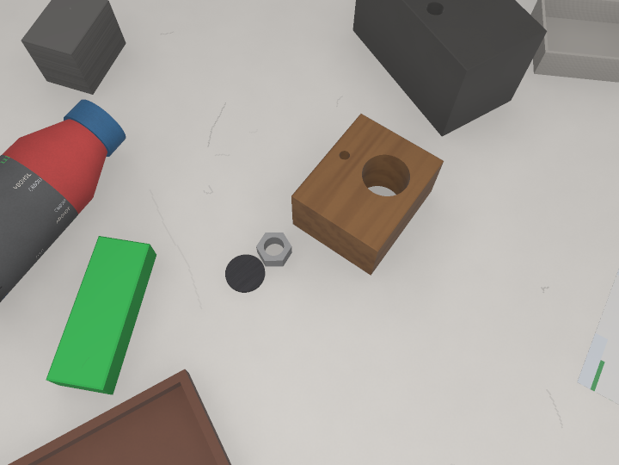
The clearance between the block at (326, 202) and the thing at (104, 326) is 7 cm.
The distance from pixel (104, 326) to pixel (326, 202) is 12 cm.
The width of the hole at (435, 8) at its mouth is 1 cm.
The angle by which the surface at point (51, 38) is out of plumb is 90 deg.
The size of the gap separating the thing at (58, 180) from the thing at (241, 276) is 8 cm.
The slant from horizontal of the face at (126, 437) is 0 deg.
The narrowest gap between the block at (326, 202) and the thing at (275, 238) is 1 cm.
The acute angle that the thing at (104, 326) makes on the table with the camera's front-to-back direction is 9 deg.
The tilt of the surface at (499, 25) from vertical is 90 deg.
